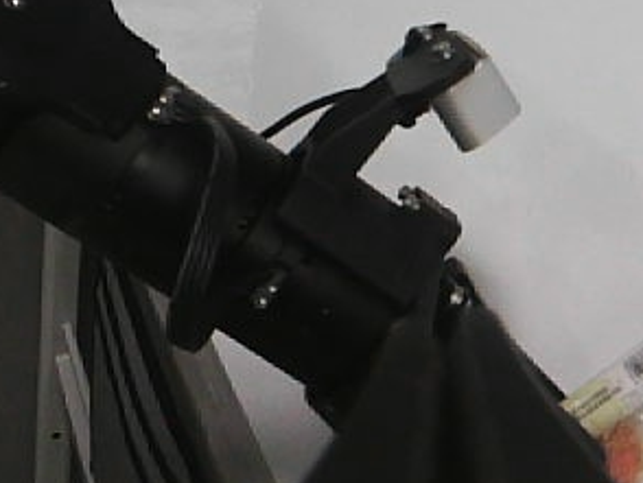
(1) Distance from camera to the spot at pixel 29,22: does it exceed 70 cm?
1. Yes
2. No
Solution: 2
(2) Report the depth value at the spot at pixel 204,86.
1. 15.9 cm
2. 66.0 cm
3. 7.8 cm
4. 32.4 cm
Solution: 2
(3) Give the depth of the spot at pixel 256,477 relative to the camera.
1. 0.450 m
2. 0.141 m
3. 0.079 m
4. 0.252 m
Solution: 1
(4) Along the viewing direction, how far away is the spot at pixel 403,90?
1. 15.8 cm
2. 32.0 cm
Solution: 2
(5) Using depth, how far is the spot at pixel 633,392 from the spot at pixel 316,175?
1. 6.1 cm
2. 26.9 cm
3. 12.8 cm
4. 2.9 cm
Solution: 3
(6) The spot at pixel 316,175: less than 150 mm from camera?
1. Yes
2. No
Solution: 2
